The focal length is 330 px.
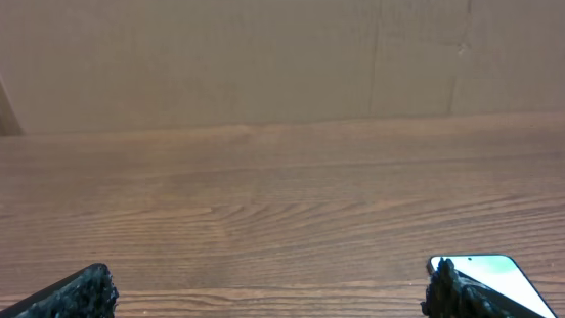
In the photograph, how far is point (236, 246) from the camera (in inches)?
13.59

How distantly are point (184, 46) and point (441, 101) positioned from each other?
1.541ft

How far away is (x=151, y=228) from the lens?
379 millimetres

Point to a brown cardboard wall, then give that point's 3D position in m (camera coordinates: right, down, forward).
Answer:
(255, 51), at (-0.047, -0.185, 0.576)

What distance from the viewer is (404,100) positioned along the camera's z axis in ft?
2.010

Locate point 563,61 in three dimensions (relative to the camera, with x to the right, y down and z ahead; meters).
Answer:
(0.484, -0.167, 0.579)

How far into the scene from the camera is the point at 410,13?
54.7cm

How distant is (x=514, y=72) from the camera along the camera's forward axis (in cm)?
58.7

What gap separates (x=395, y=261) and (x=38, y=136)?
0.690m

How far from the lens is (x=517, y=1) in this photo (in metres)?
0.538

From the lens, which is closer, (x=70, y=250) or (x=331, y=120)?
(x=70, y=250)

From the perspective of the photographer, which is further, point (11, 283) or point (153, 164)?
point (153, 164)

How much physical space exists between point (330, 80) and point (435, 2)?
0.670ft

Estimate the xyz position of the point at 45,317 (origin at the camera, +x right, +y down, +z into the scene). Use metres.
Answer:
(-0.049, 0.033, 0.067)

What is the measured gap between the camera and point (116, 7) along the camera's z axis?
546mm

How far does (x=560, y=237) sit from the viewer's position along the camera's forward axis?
333 mm

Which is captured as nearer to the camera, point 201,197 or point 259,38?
point 201,197

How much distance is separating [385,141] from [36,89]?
0.638 m
